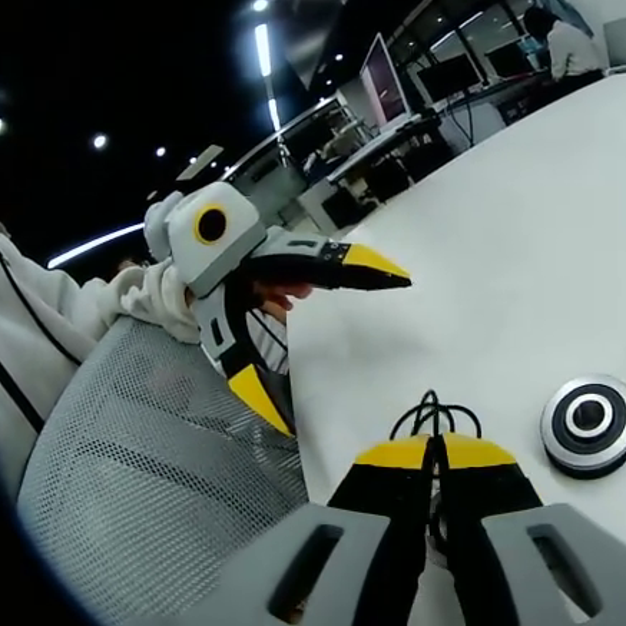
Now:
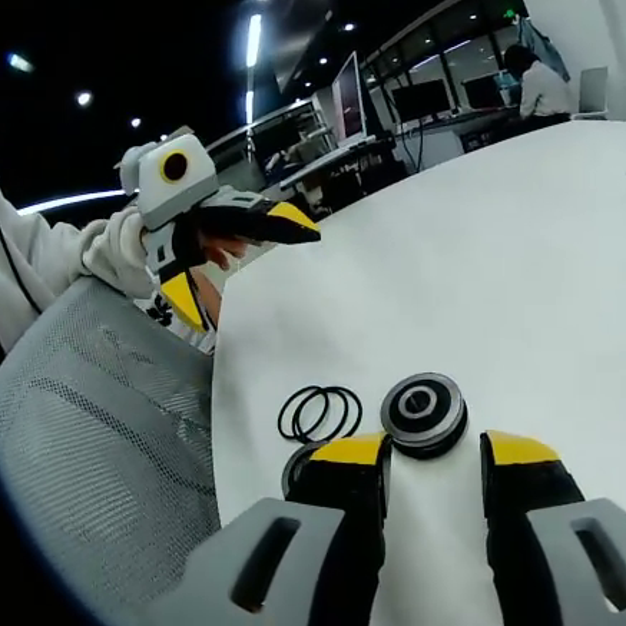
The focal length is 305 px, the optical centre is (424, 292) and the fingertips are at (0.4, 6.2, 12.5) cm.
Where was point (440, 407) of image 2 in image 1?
[615, 417]
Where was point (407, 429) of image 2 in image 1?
[574, 445]
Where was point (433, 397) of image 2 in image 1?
[608, 409]
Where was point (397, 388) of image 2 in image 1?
[553, 399]
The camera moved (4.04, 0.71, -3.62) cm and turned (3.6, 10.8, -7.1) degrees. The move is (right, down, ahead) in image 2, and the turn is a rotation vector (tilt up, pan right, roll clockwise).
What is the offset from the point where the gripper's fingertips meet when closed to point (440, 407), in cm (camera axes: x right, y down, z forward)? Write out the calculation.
Match in image 1: (615, 417)
Lens distortion: too large to triangulate
Estimated depth ≈ 13.5 cm
Right of the camera ≈ 0.8 cm
Down from the camera ≈ 5.4 cm
Offset = (right, down, depth) - fingertips = (0.8, 5.4, 13.5) - (0.4, 6.2, 12.5) = (0.4, -0.8, 1.0) cm
Between the fingers? maybe
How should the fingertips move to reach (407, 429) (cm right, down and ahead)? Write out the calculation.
Match in image 1: (574, 445)
Lens distortion: too large to triangulate
Estimated depth ≈ 13.2 cm
Right of the camera ≈ -0.8 cm
Down from the camera ≈ 6.4 cm
Offset = (right, down, depth) - fingertips = (-0.8, 6.4, 13.2) - (0.4, 6.2, 12.5) = (-1.2, 0.2, 0.7) cm
Between the fingers? maybe
